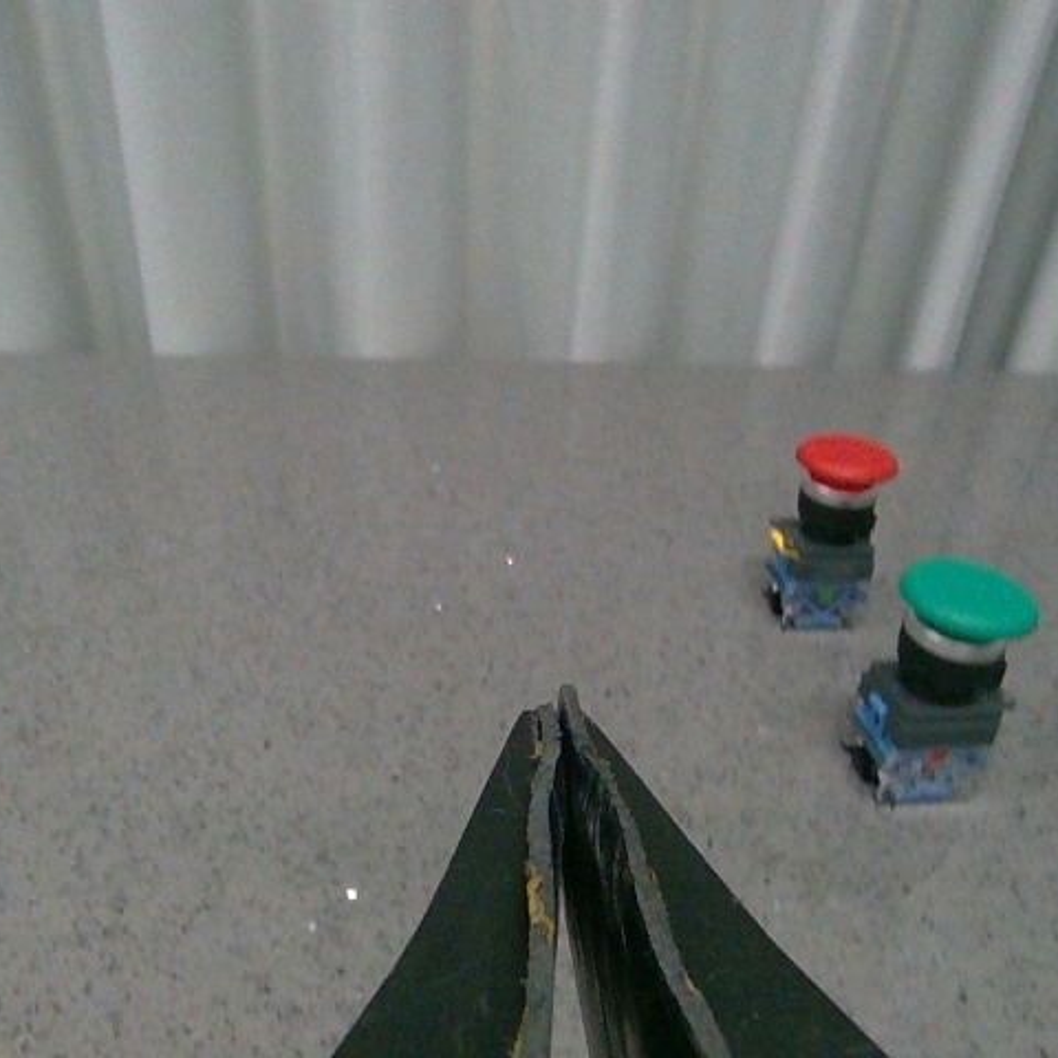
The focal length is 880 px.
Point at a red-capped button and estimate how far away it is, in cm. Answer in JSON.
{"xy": [843, 461], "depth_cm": 33.4}
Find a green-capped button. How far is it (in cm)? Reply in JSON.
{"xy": [966, 600], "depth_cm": 25.9}
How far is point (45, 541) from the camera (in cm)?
42.9
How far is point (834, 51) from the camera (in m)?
0.561
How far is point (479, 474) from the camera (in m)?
0.492
